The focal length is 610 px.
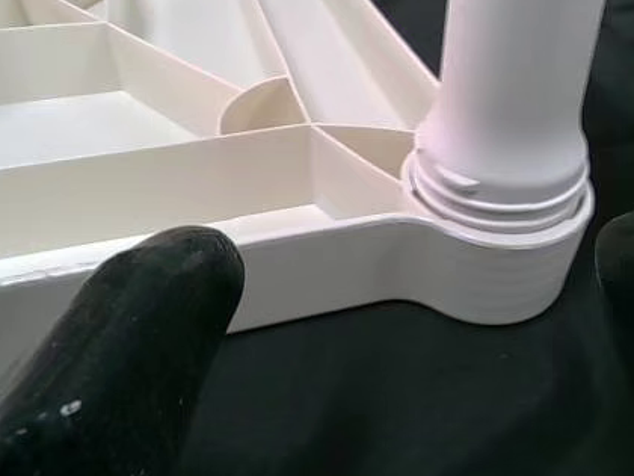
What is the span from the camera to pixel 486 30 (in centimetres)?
11.8

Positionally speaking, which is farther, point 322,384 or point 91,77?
point 91,77

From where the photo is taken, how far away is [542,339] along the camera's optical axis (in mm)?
160

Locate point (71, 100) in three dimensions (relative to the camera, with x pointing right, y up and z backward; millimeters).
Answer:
(-99, 56, -254)

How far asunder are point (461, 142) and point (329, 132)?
5.9 centimetres

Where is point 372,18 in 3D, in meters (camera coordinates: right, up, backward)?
(0.023, 0.092, -0.248)

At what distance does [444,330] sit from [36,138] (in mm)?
167

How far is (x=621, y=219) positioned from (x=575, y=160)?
0.146 feet

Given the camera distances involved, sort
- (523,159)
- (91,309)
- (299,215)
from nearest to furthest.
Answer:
(91,309)
(523,159)
(299,215)

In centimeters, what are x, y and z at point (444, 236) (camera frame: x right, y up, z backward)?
(3.1, 0.0, -14.6)

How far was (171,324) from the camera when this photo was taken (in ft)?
0.246

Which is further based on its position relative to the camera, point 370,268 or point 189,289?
point 370,268

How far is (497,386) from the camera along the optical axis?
0.151 metres

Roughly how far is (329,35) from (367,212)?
0.147 m

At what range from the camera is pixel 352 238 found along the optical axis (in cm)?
15.0

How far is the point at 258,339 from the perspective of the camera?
163mm

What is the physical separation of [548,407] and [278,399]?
6.5 cm

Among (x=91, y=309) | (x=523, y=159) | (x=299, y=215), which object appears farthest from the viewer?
(x=299, y=215)

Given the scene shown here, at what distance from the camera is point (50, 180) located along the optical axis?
0.561 ft

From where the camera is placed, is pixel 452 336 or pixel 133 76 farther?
pixel 133 76

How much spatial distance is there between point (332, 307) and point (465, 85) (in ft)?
0.228

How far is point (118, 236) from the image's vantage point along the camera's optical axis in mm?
184

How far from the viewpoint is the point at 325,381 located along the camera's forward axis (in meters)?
0.154
